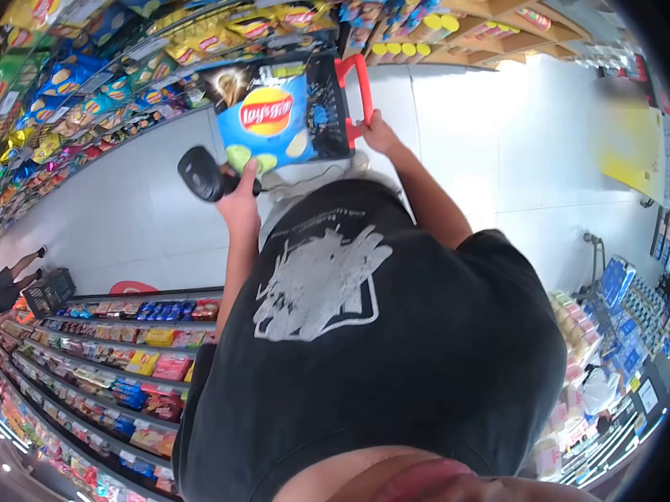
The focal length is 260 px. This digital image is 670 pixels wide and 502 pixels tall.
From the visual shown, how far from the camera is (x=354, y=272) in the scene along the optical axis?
0.27 metres

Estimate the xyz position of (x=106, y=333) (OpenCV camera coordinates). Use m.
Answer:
(-1.724, 0.654, 1.309)

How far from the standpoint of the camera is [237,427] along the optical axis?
178mm

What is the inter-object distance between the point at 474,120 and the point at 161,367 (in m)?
2.29

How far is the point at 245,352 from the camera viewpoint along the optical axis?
234mm

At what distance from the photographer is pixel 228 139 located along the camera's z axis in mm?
336

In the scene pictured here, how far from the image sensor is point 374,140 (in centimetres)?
51.4

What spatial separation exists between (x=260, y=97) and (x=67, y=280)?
106.22 inches

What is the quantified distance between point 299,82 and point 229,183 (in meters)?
0.20

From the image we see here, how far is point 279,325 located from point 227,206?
0.774ft

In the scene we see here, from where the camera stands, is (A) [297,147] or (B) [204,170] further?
(A) [297,147]

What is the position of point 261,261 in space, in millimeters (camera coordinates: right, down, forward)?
(-108, 16, 372)

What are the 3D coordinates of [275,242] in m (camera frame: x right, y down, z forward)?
(-0.095, -0.014, 0.405)

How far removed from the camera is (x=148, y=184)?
1347 mm

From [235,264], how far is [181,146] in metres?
1.29

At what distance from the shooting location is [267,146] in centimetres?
36.6

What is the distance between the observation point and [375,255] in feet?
0.91

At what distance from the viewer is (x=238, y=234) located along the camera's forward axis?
402mm

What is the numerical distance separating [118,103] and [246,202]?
78.1 cm
